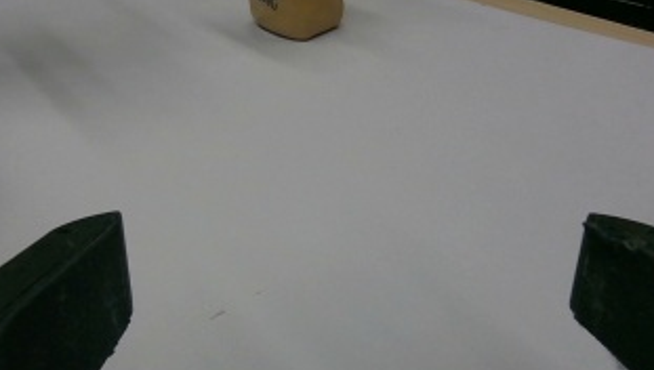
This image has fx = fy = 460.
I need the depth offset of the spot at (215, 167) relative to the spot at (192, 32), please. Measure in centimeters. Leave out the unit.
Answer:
-14.5
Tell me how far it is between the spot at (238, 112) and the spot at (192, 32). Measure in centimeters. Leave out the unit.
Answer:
14.7
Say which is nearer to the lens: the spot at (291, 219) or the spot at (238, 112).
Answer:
spot at (291, 219)
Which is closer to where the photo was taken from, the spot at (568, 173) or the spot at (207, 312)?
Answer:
spot at (207, 312)
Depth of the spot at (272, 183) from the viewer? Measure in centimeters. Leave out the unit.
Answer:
25.0
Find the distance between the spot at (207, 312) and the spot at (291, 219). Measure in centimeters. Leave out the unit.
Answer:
6.3
